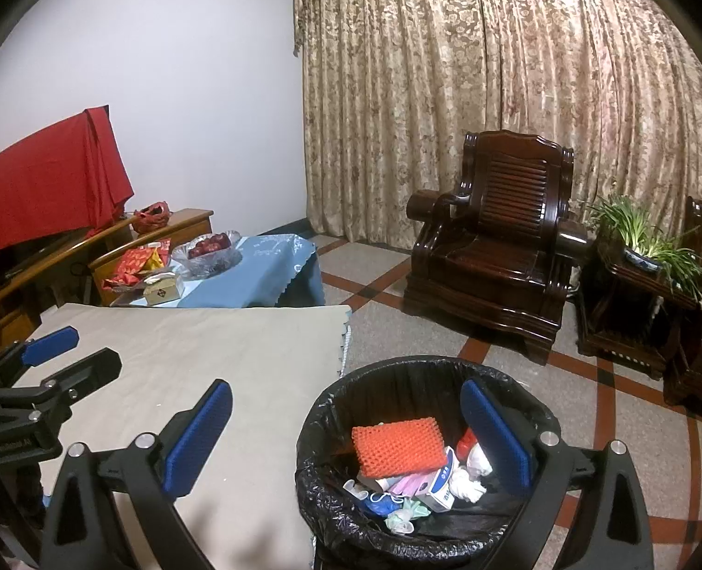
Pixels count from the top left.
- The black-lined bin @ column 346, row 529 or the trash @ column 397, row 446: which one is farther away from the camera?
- Probably the trash.
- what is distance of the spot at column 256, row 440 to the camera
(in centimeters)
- 35.1 centimeters from the camera.
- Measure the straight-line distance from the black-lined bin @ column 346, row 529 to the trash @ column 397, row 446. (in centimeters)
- Just about 17.4 centimeters.
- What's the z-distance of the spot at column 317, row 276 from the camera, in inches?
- It's about 50.5 inches away.
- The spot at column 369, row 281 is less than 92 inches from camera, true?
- Yes
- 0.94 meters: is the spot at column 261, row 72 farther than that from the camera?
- Yes
